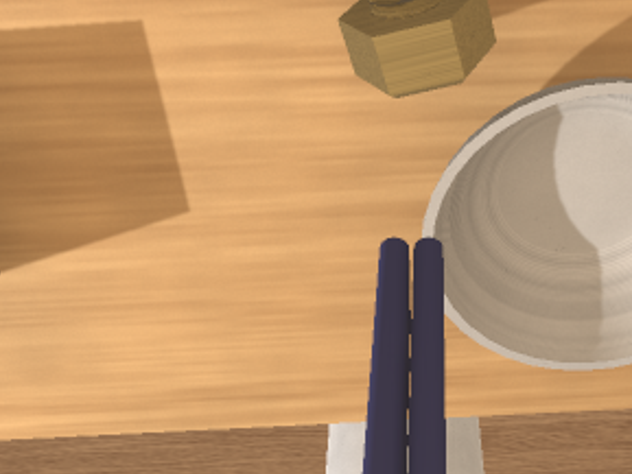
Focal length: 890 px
**Question:** Guess how far the spot at pixel (281, 374) is from the lens. Reply in plain English.
**Answer:** 12.1 inches or so.

**Question:** Compute the norm of the vector from the bowl at (602, 223) to the spot at pixel (357, 300). Reply in plain English.
**Answer:** My estimate is 3.2 inches.

**Question:** Camera-to-bowl at (602, 223) range? Reply in plain English.
**Answer:** That's 10.0 inches.

**Question:** What is the direct line distance between the spot at pixel (53, 68) and the spot at pixel (213, 16)? Reply in plain English.
**Answer:** roughly 1.8 inches

**Question:** Please tell me the depth of the spot at pixel (92, 38) as seen from the camera. Reply in plain English.
**Answer:** Depth: 9.3 inches.

**Question:** How far off is the spot at pixel (357, 300) from whoever took this picture? Reply in plain English.
**Answer:** About 11.2 inches from the camera.

**Question:** How much distance separates the camera from the spot at pixel (213, 16)? Reply in plain English.
**Answer:** The depth is 9.0 inches.

